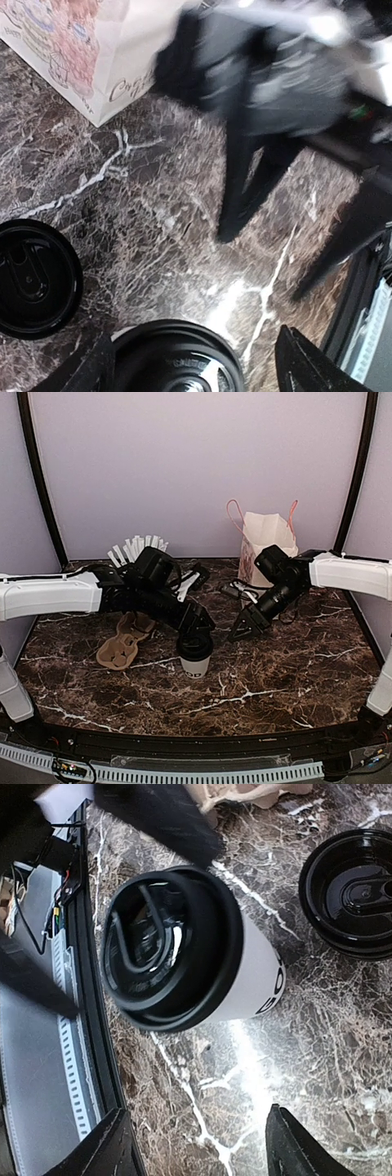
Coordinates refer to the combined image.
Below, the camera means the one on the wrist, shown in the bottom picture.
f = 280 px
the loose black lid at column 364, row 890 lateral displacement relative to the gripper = 112 millimeters to the right
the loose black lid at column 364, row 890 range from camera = 159 millimeters
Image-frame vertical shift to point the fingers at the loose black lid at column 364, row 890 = up
